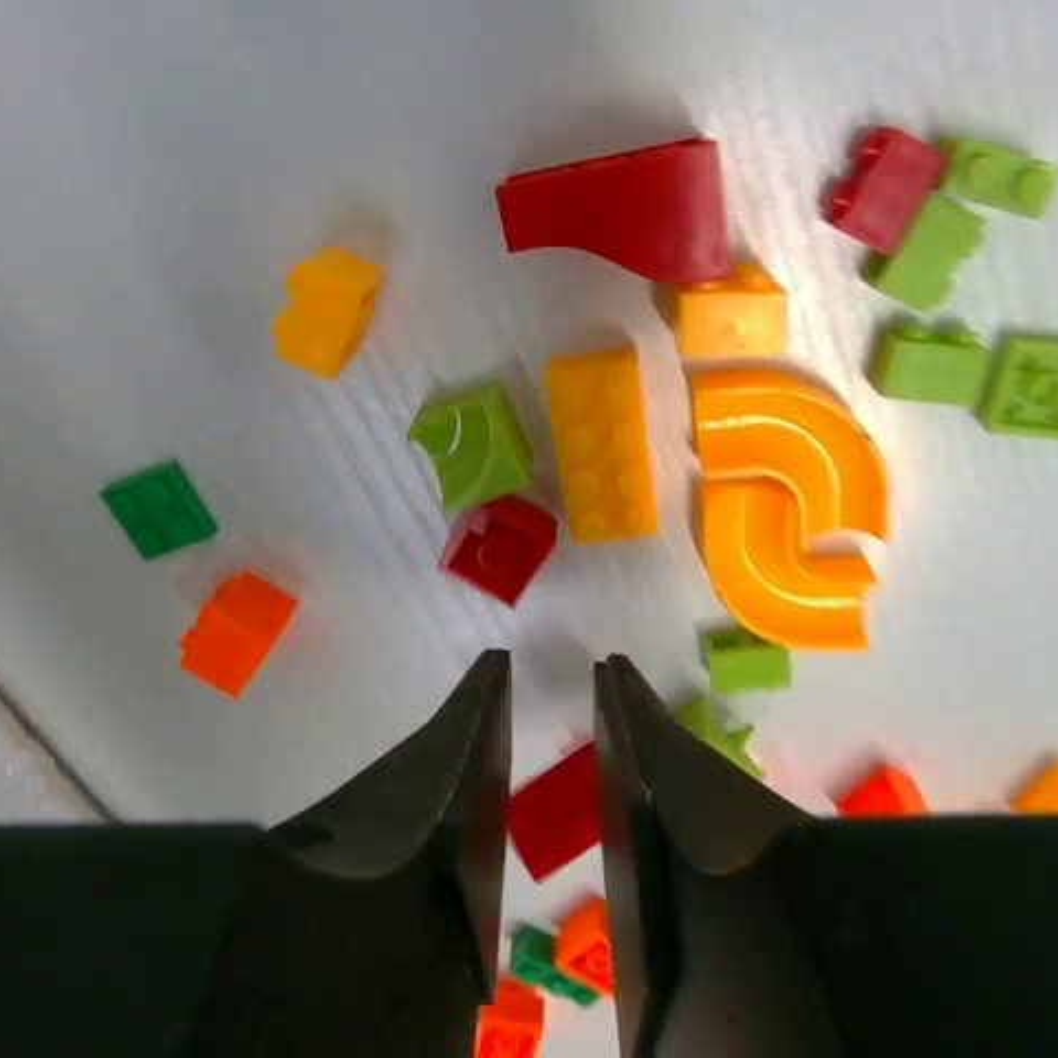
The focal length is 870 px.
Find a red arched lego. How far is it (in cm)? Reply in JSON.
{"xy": [642, 208], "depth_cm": 12.3}
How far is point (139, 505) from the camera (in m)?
0.16
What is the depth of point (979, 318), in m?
0.14
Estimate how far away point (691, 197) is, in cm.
12.2
